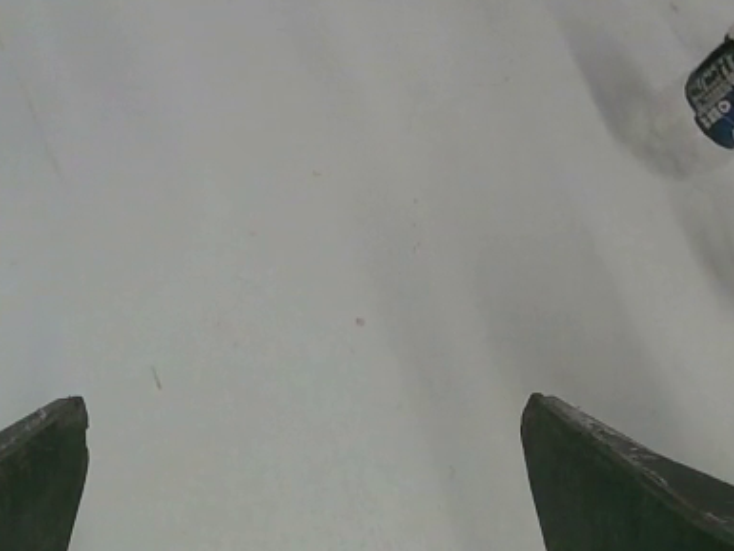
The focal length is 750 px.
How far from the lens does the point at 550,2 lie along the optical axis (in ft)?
1.817

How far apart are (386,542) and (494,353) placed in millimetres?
119

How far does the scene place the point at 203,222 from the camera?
364mm

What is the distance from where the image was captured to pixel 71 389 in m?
0.303

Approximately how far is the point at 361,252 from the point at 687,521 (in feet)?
1.013

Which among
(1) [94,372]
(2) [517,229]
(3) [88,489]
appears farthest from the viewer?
(2) [517,229]

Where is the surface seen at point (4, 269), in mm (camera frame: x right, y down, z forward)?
(-160, -3, 315)

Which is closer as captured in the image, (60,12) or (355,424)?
(355,424)

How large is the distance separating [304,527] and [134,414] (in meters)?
0.088

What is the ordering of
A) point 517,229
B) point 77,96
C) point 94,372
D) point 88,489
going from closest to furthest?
1. point 88,489
2. point 94,372
3. point 77,96
4. point 517,229

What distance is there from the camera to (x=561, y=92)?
51.2 centimetres

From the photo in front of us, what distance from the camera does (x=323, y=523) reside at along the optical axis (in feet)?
1.046

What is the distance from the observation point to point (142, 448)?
0.995 ft

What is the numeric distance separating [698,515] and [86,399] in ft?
0.879

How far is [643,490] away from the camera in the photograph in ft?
0.324

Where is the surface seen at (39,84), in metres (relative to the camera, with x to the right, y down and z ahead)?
(-0.164, -0.096, 0.365)

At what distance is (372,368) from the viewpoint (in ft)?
1.189

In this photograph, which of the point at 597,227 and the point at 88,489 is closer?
the point at 88,489

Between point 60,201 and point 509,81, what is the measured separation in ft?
0.982

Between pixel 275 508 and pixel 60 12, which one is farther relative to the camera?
pixel 60 12

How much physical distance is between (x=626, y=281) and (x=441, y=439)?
170 millimetres

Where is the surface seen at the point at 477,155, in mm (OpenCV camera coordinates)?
(66, -73, 456)

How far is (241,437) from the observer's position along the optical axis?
32.2 centimetres
